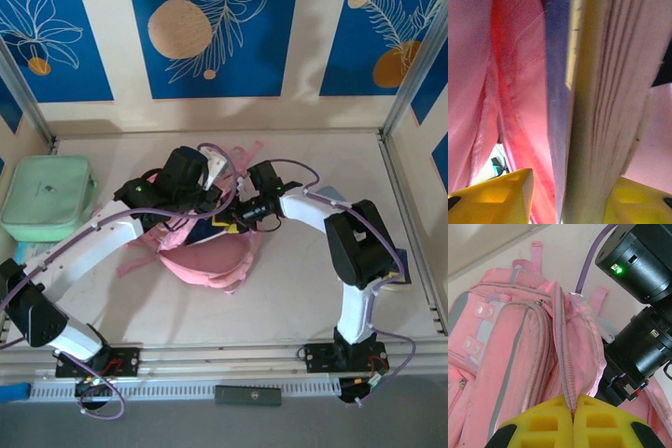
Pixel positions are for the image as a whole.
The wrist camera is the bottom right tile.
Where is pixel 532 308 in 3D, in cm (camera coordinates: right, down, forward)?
(-2.7, -2.7, 17.9)

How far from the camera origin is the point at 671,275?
131 millimetres

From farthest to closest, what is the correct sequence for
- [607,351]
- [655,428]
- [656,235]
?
1. [655,428]
2. [607,351]
3. [656,235]

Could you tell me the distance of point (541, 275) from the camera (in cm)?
44.8

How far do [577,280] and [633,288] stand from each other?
0.969ft

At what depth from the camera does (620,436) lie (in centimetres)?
5.7

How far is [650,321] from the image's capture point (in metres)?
0.170

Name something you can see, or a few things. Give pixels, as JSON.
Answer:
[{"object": "backpack", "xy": [505, 340]}]

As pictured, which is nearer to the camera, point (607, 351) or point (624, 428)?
point (624, 428)

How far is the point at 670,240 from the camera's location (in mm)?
113

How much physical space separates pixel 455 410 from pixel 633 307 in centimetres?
38.2

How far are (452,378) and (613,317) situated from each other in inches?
12.75

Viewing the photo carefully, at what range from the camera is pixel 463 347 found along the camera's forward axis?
32.8cm

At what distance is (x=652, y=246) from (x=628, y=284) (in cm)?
3.4

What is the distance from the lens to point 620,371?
170 mm

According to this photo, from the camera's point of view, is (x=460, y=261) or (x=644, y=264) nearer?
(x=644, y=264)

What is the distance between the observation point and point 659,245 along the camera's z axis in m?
0.117

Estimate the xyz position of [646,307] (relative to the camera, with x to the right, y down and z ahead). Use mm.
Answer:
(88, -29, 182)
